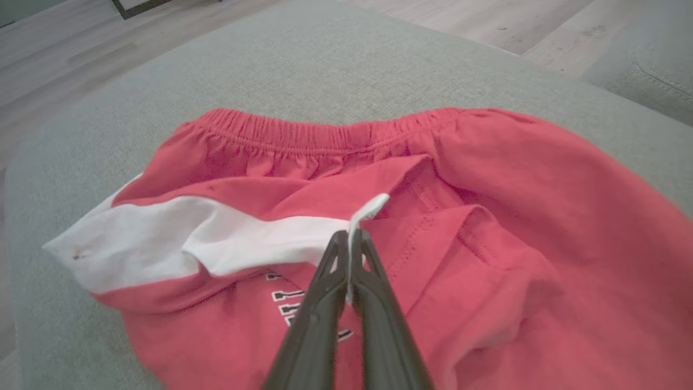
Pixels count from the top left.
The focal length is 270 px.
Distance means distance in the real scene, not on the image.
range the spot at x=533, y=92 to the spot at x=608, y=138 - 2.5 inches
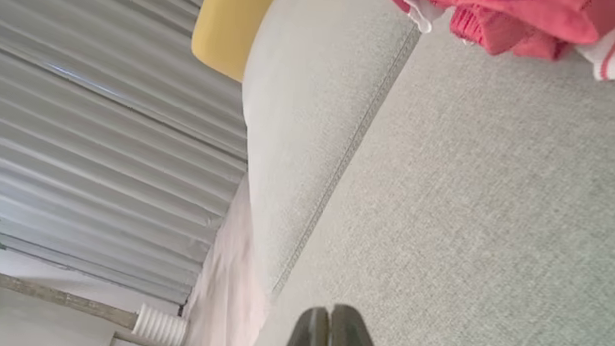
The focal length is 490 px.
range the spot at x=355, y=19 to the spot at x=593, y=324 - 23.9 inches
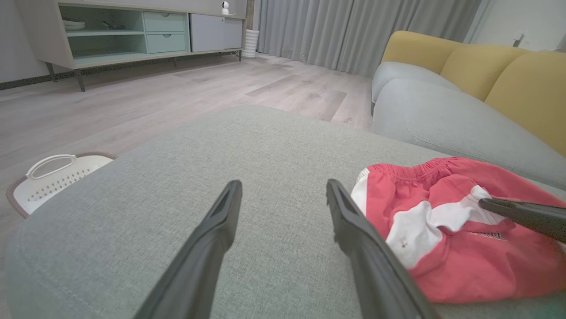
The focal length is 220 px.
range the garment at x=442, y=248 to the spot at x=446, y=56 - 111.0 inches
